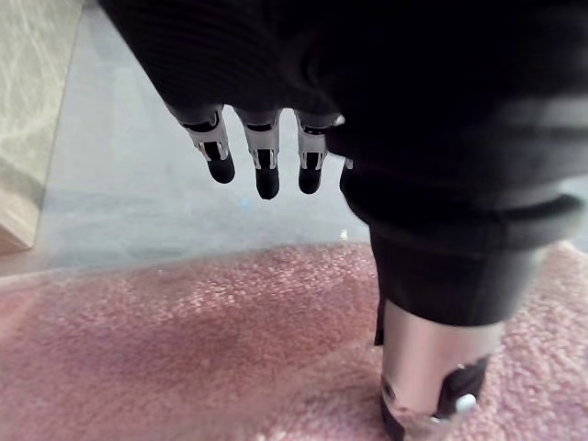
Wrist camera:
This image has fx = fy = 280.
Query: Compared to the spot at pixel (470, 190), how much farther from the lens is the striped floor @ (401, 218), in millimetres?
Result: I don't see any striped floor in this image.
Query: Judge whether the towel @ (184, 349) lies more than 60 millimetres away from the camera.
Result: Yes
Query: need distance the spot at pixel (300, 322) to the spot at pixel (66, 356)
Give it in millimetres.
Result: Roughly 116 millimetres.
